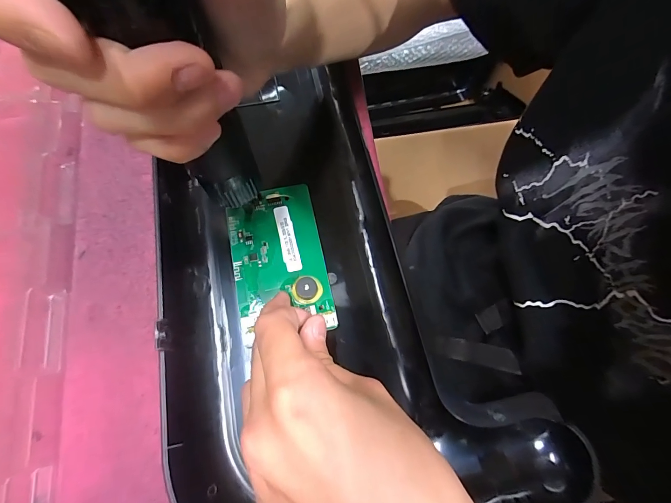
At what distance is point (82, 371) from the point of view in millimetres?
207

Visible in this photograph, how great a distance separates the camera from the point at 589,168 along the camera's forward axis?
277mm

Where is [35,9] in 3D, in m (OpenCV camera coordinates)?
(-0.071, -0.057, 0.080)

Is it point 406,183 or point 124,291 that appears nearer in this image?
point 124,291

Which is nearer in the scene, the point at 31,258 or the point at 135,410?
the point at 135,410

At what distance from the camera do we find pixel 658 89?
223mm

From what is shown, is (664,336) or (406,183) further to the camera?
(406,183)

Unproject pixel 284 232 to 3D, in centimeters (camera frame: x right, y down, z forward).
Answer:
(-3.6, -1.3, 24.0)

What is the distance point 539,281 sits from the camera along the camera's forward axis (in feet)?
1.093

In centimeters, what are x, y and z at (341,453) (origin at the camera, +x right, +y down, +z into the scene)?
(0.2, 7.1, 12.2)

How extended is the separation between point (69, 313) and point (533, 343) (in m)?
0.380

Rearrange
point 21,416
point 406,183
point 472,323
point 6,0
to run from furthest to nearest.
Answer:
point 406,183 → point 472,323 → point 21,416 → point 6,0

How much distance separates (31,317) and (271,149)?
226mm

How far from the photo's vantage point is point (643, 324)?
0.247 metres

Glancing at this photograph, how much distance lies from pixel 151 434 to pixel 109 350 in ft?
0.191

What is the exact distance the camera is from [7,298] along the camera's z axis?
22.0 cm

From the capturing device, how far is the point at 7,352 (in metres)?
0.208

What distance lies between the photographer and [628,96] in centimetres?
24.0

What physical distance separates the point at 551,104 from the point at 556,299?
17.0 cm

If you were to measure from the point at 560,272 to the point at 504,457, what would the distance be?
0.612 ft

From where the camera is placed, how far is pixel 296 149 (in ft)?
1.108

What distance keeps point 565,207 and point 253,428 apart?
0.992ft

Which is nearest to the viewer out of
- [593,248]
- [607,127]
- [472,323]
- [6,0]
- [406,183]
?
[6,0]
